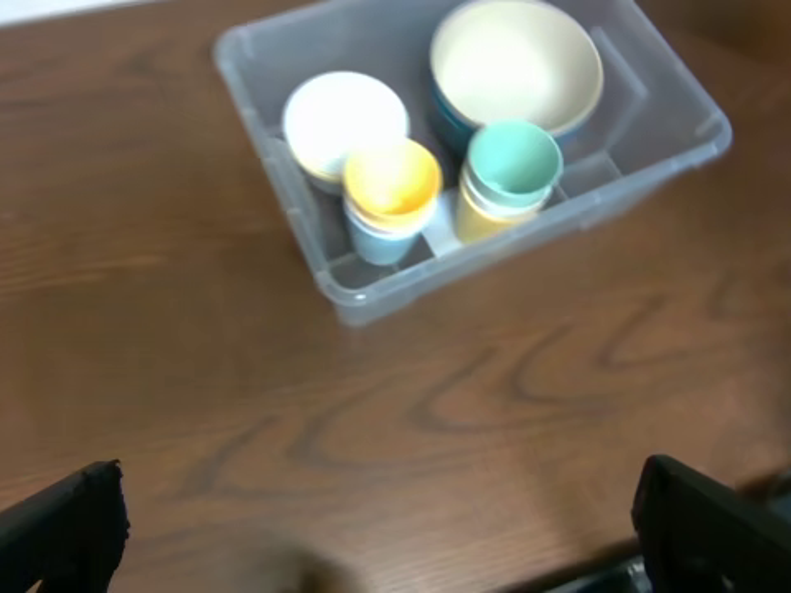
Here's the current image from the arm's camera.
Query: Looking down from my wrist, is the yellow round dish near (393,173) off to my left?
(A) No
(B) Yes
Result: (A) No
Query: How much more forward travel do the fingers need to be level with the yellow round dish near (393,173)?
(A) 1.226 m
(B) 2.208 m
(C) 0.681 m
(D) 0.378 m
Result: (D) 0.378 m
